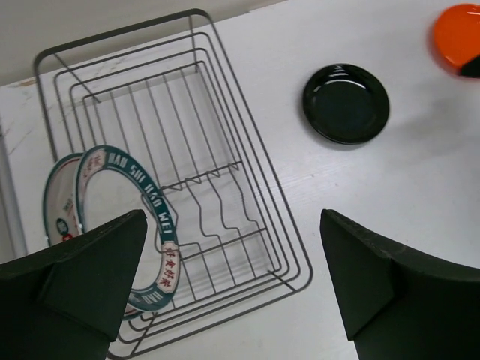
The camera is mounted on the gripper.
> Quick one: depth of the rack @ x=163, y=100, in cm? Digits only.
50
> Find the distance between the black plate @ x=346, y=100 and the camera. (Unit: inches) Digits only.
20
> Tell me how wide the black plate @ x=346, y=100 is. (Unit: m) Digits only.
0.15
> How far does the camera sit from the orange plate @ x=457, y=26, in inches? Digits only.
21
